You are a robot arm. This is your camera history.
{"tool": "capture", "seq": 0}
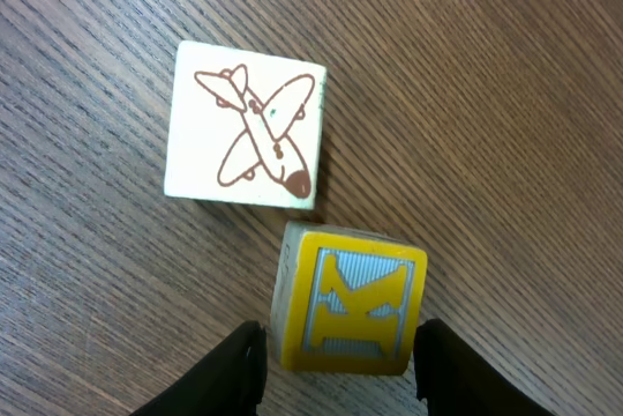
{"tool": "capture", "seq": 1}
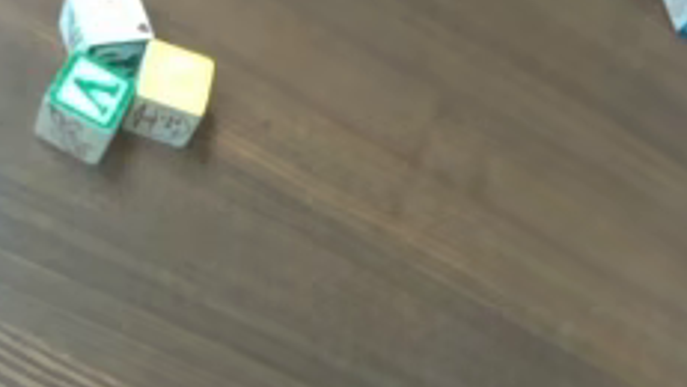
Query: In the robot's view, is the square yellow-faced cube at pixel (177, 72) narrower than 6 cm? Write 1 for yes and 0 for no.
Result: 1
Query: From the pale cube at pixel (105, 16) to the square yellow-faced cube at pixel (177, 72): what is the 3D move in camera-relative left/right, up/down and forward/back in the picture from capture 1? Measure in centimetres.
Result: 3.0 right, 2.3 down, 0.4 forward
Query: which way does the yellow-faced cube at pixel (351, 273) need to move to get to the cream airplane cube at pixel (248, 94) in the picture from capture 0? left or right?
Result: left
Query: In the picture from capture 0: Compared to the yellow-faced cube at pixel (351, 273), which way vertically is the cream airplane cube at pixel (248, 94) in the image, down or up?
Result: up
